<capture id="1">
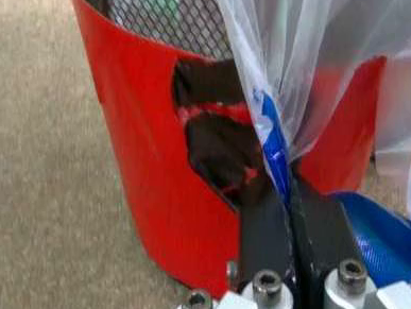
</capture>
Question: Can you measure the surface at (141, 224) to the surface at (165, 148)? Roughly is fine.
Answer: The Euclidean distance from the surface at (141, 224) to the surface at (165, 148) measures 8 centimeters.

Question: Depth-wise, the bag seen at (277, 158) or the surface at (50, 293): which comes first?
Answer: For the bag seen at (277, 158) versus the surface at (50, 293), closer to the camera is the bag seen at (277, 158).

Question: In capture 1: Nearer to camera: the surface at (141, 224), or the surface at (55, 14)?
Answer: Of the surface at (141, 224) and the surface at (55, 14), nearest the camera position is the surface at (141, 224).

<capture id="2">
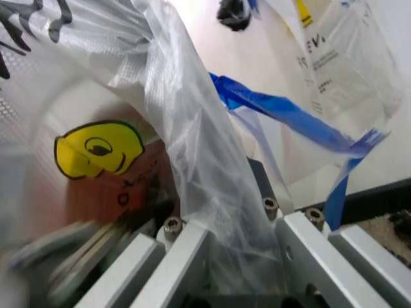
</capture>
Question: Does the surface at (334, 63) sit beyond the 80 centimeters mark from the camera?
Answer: Nope

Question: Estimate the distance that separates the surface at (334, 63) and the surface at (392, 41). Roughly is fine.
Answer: The Euclidean distance from the surface at (334, 63) to the surface at (392, 41) measures 8 centimeters.

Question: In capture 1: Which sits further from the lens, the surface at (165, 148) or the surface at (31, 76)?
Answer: Comparing the surface at (165, 148) and the surface at (31, 76), the more distant object is the surface at (31, 76).

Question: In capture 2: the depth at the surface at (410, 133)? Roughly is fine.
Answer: The photo places the surface at (410, 133) at a depth of 34 centimeters.

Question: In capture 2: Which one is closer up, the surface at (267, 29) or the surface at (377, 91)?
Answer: Depth-wise, of the surface at (267, 29) and the surface at (377, 91), the nearer is the surface at (377, 91).

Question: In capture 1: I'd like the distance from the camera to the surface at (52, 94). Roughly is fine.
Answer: The photo places the surface at (52, 94) at a depth of 39 centimeters.

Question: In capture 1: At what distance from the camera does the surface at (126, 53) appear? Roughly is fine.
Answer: Seen from the camera, the surface at (126, 53) lies at a depth of 16 centimeters.

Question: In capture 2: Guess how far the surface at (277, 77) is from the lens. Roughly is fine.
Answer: The surface at (277, 77) has a depth from the camera of 38 centimeters.

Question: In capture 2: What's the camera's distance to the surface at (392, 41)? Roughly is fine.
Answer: Along the camera's viewing axis, the surface at (392, 41) is 31 centimeters out.

